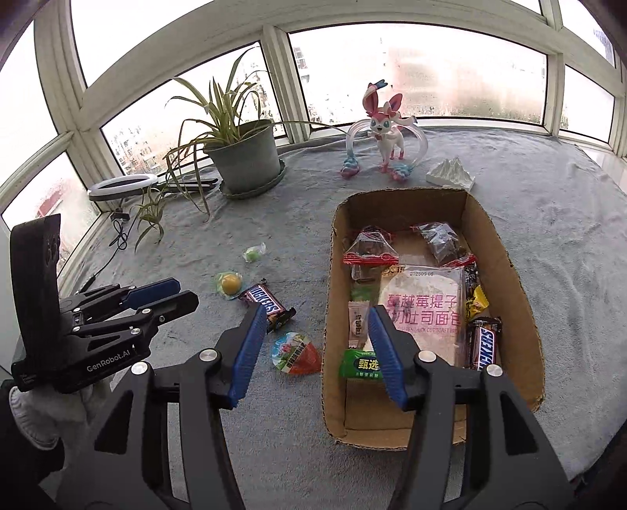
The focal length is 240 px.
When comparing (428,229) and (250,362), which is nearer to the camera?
(250,362)

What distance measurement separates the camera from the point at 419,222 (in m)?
0.30

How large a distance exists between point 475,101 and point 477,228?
0.56 m

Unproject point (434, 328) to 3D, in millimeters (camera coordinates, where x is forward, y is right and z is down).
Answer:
(172, 97, 66)

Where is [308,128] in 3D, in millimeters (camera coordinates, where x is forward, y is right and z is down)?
(583, -18, -315)

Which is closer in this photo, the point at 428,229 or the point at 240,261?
the point at 428,229

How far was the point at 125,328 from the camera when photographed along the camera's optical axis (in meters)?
0.12

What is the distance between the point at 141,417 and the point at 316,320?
8.63 inches

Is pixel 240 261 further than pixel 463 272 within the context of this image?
Yes

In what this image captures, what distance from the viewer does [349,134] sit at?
435 millimetres

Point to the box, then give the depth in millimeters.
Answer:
[513,275], 164 millimeters

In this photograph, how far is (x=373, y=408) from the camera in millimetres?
171

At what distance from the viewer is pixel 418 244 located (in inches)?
11.28

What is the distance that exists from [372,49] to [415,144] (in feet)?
0.89

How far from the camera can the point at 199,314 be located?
11.31 inches

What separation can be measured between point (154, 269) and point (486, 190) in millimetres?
614

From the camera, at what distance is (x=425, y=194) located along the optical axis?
271mm

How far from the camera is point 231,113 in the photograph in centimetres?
38.1
